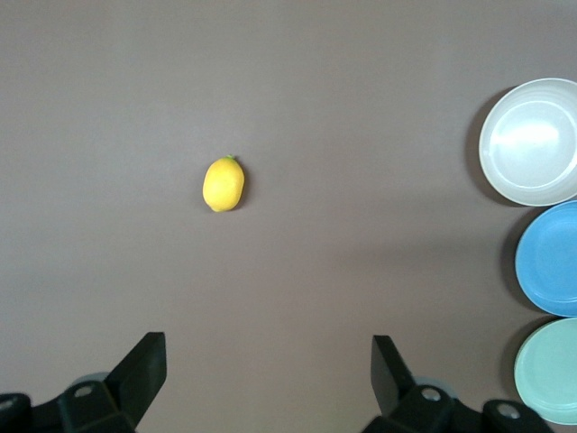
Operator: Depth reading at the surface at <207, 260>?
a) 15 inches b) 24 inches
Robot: b
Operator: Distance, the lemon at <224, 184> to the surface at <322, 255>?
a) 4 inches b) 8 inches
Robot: b
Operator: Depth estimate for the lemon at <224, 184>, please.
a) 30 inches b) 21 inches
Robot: b
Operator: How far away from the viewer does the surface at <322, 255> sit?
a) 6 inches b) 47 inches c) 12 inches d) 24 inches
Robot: d
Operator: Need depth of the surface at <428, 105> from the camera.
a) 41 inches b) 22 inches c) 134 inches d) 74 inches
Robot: b
